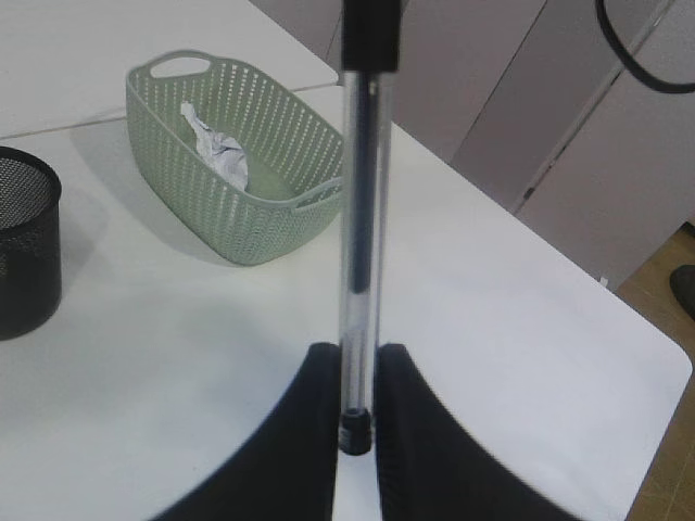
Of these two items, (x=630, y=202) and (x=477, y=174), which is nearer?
(x=630, y=202)

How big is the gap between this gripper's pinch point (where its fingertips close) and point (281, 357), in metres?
0.315

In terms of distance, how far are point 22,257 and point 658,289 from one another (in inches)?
91.26

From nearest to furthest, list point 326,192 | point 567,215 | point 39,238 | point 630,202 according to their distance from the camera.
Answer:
point 39,238
point 326,192
point 630,202
point 567,215

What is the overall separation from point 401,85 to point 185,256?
1.720 meters

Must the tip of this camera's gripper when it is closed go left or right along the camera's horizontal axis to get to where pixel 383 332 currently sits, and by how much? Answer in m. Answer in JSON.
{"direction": "right", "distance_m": 0.030}

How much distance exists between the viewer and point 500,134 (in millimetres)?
1945

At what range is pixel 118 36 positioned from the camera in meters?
0.688

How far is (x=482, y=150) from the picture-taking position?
79.29 inches

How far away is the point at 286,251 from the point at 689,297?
6.993ft

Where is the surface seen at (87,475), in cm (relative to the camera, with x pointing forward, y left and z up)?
(32.1, 15.5, -13.9)

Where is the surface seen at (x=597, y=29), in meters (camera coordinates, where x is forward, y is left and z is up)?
(1.619, -0.750, 0.640)

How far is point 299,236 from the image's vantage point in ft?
1.586

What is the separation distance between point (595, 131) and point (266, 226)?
5.076 feet

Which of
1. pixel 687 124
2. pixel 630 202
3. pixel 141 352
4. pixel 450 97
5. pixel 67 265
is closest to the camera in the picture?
pixel 141 352

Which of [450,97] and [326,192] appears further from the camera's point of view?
[450,97]

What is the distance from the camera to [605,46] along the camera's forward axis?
161.5 cm

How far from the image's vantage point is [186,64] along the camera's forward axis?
691 millimetres

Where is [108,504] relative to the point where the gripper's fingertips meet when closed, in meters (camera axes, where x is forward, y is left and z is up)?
(0.194, 0.142, -0.121)

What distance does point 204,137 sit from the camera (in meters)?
0.496

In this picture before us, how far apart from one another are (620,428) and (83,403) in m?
0.447

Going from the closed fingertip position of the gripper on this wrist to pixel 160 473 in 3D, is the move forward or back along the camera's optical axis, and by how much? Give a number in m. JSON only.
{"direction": "forward", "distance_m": 0.215}

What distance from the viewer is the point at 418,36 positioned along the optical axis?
190.8 centimetres

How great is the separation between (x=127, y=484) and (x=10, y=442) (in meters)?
0.074

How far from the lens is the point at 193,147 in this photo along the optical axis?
20.61 inches

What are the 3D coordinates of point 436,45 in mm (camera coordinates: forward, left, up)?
(1900, -312, 700)

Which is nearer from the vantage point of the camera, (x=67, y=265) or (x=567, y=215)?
(x=67, y=265)
